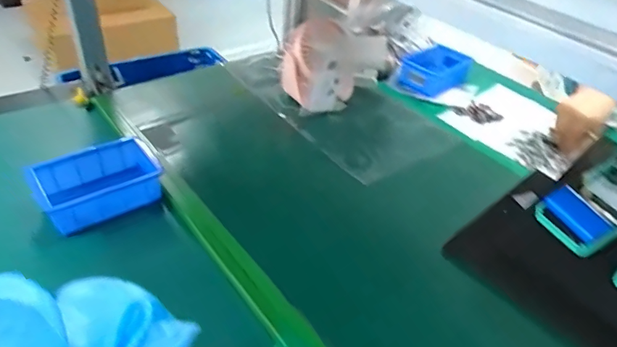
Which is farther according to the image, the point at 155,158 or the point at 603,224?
the point at 155,158

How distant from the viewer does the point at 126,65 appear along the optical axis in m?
1.177

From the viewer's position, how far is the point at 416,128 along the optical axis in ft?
2.562

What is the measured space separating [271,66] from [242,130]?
0.536 feet

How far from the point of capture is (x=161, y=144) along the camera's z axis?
68.2 centimetres

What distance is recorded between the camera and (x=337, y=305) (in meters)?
0.792

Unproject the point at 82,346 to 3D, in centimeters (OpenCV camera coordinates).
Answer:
(-12.7, 9.7, 25.7)

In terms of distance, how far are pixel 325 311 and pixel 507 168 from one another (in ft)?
1.278

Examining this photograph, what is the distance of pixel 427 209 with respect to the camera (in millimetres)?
776

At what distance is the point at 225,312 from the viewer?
51.3 cm

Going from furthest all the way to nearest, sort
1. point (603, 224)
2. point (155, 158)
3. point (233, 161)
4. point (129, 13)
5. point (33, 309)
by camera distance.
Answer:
1. point (129, 13)
2. point (233, 161)
3. point (155, 158)
4. point (603, 224)
5. point (33, 309)

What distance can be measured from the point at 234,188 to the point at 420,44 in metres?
0.610

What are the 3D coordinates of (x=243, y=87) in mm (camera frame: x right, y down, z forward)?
(-119, -156, 835)

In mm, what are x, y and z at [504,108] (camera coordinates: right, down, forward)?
(387, -127, 906)

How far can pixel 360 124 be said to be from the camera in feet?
2.652

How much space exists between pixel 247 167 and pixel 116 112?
234 mm

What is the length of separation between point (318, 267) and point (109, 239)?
0.341m

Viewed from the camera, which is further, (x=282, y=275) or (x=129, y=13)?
(x=129, y=13)

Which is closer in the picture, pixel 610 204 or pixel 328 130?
pixel 610 204

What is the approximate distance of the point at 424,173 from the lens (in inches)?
29.85

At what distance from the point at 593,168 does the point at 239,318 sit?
47.5 cm

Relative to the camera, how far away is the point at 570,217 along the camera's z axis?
0.540 metres

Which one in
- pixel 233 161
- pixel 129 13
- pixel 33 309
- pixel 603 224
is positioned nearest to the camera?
pixel 33 309
